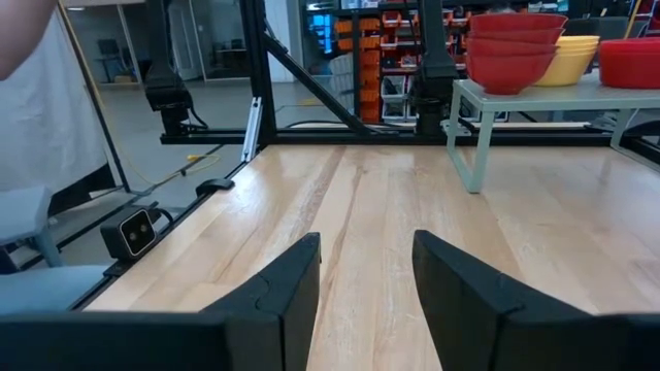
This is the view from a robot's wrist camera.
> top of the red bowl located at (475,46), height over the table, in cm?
20.6 centimetres
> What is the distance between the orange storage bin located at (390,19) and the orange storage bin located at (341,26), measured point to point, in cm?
36.4 centimetres
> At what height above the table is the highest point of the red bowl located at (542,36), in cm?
21.5 centimetres
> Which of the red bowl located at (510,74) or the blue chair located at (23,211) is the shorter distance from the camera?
the red bowl
